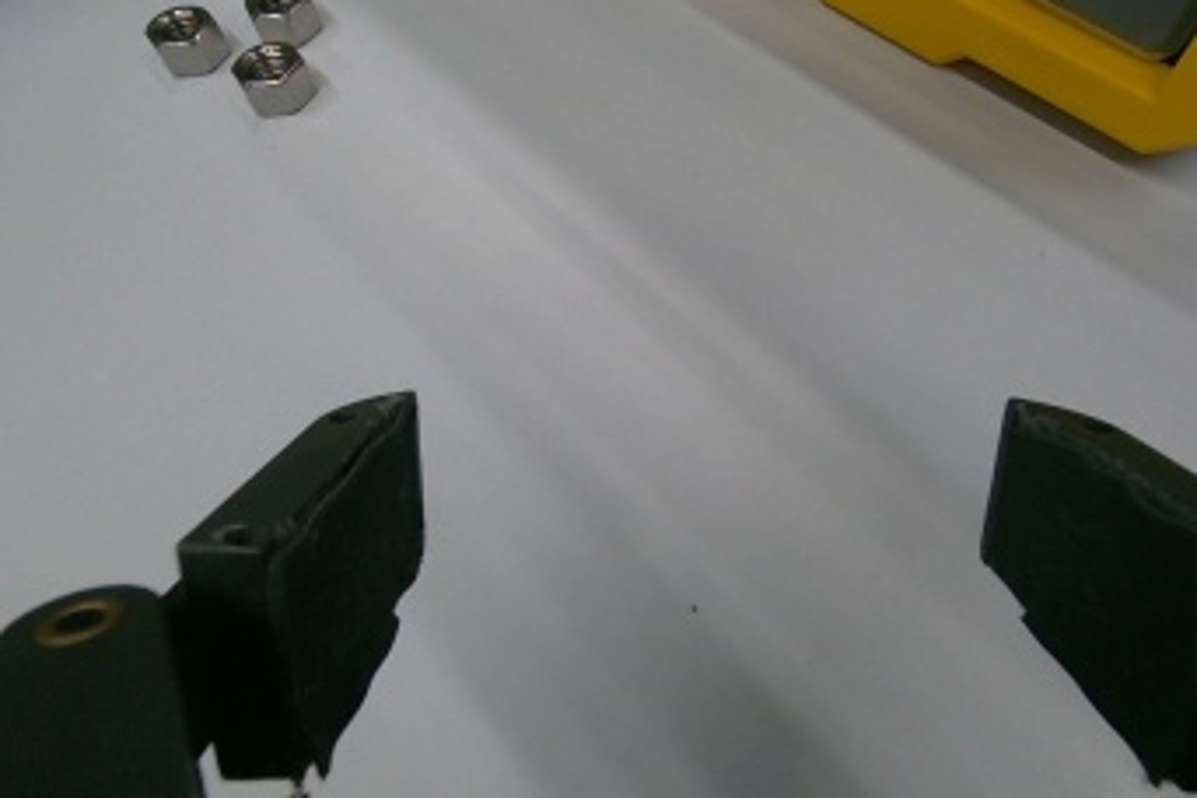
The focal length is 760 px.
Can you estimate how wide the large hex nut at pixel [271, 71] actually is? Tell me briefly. 2.1 centimeters, roughly.
